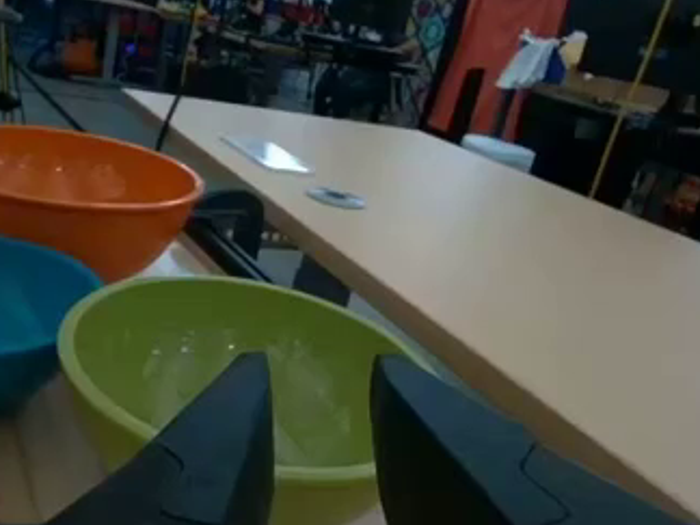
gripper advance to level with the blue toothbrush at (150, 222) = No blue toothbrush in this image
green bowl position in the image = (182, 346)
